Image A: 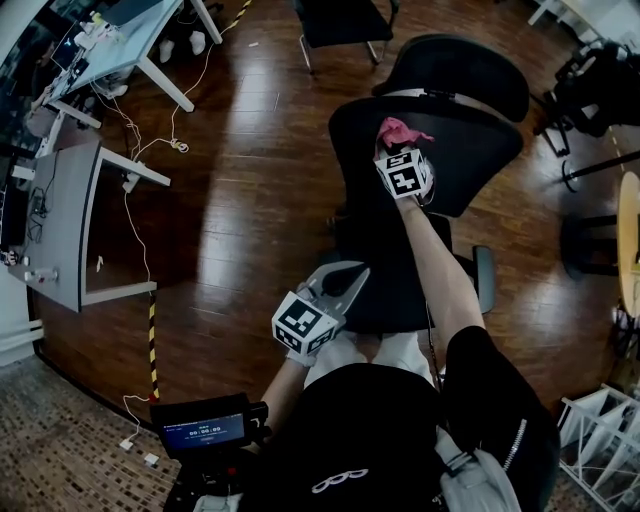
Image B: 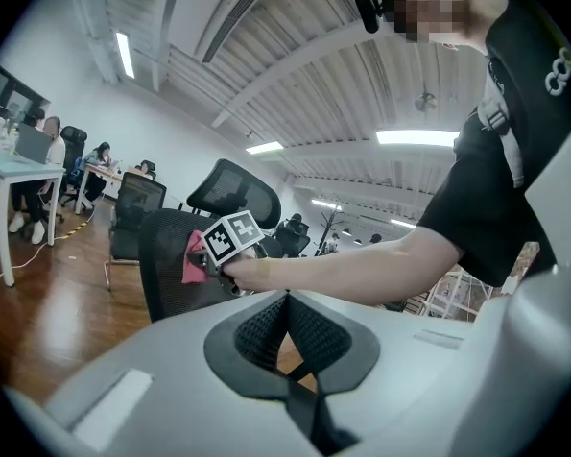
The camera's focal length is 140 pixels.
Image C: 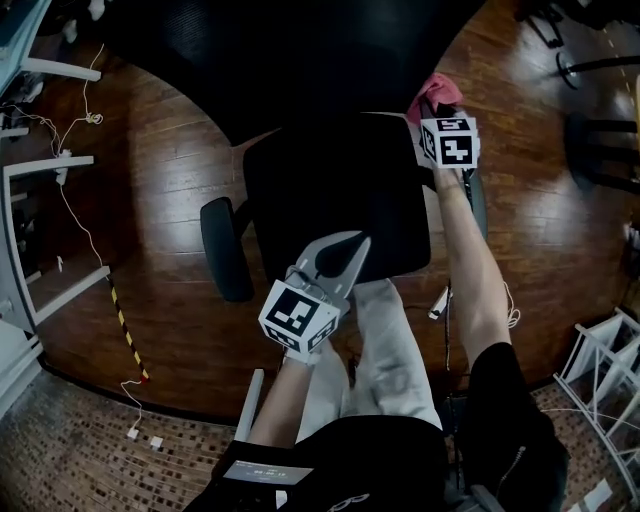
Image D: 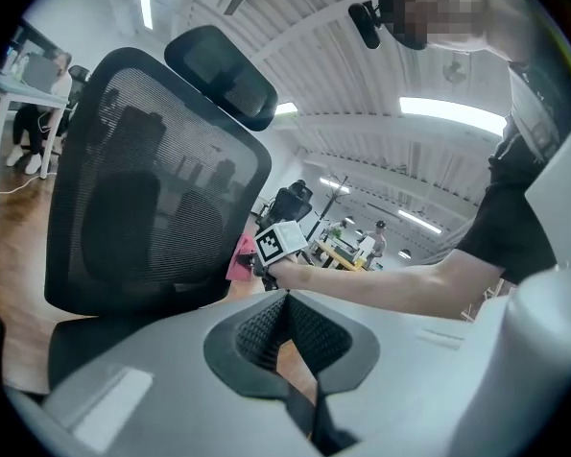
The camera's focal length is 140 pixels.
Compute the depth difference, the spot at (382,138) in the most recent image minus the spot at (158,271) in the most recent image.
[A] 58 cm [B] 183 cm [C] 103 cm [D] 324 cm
B
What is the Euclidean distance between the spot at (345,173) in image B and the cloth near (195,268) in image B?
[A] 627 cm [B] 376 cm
B
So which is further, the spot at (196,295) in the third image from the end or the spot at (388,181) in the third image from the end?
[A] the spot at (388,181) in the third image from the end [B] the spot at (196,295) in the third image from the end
A
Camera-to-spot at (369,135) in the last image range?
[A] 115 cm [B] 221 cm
B
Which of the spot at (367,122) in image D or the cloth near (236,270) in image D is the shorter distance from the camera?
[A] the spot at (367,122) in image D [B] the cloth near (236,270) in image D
B
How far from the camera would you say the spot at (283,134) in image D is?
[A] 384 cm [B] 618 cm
A
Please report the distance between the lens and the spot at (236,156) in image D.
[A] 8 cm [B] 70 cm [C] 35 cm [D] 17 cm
C
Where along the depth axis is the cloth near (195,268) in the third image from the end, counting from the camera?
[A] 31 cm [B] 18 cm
A
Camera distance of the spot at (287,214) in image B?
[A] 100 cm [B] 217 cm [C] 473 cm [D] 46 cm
C
